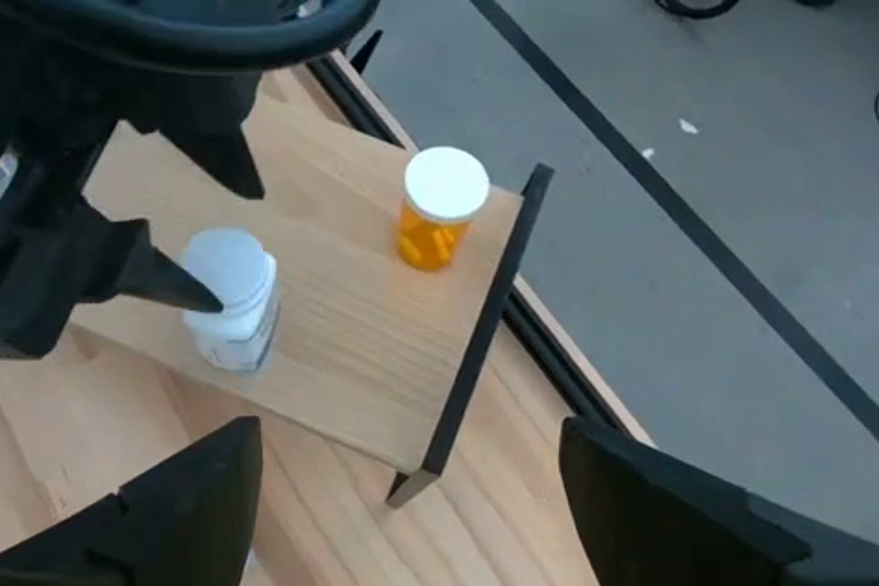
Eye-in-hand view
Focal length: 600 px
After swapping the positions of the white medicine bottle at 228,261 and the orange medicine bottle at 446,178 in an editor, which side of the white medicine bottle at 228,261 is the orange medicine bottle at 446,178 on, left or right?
left
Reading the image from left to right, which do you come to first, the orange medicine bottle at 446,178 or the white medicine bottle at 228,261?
the white medicine bottle
